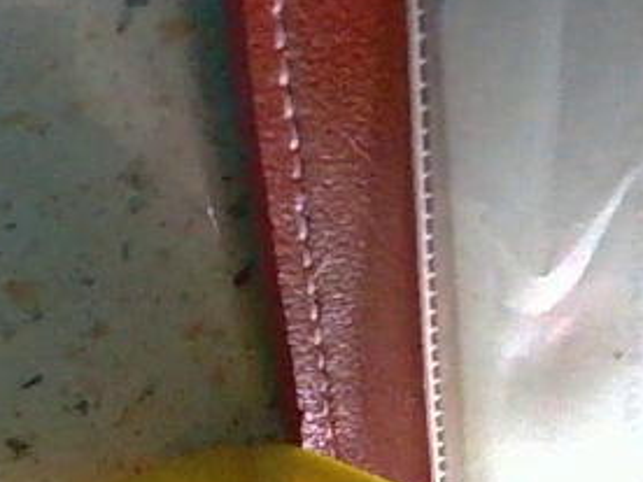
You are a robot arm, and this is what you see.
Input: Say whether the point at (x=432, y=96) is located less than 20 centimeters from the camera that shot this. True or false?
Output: true
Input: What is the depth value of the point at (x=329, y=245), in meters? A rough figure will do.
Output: 0.08 meters
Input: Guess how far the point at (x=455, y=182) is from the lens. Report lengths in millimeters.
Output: 86 millimeters
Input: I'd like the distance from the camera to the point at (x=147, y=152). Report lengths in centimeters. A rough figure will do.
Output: 7 centimeters
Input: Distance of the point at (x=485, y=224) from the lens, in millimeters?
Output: 90 millimeters
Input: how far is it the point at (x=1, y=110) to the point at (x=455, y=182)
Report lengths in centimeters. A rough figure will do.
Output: 4 centimeters
